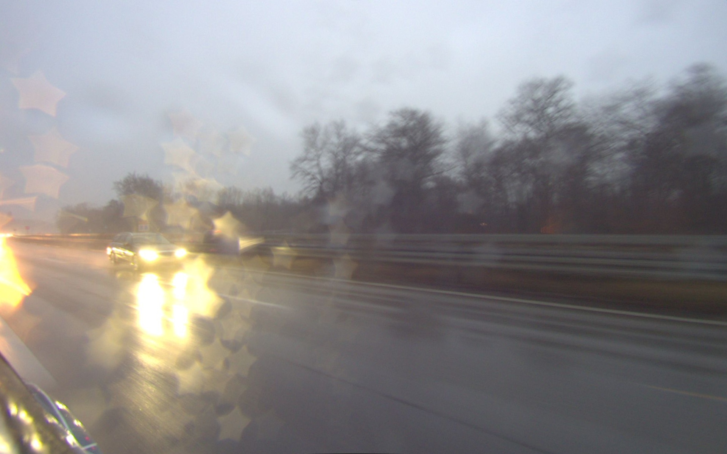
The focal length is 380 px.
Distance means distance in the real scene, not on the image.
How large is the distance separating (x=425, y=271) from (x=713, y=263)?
5.93 m

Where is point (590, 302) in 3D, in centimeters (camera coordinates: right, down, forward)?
(474, 153, 770)

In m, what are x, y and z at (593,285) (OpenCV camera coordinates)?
(5.02, 1.24, 8.07)

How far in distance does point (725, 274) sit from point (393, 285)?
686 cm

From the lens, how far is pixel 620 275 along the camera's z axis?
26.9 ft

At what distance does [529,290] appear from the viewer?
8425 mm

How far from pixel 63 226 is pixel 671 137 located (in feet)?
121

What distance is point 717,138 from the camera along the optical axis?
2354 cm

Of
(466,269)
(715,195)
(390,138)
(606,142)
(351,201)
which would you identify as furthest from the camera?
(351,201)

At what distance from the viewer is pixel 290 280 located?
455 inches

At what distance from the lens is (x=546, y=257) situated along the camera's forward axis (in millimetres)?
8709

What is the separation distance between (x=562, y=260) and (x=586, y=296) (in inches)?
41.4

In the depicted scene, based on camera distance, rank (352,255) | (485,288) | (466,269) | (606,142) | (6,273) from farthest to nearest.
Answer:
(606,142) > (6,273) > (352,255) > (466,269) > (485,288)

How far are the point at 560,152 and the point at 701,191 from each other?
1030 cm

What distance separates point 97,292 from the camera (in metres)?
9.77

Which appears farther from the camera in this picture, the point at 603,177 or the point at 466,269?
the point at 603,177

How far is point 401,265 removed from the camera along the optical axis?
11683 millimetres

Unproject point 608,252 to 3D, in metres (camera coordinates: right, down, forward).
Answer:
(5.45, 0.57, 8.22)

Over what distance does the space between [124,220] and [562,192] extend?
7133 centimetres

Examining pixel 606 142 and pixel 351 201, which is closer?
pixel 606 142

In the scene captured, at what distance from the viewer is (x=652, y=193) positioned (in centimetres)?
2632

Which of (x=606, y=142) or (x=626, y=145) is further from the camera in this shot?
(x=606, y=142)

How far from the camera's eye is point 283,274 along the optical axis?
549 inches
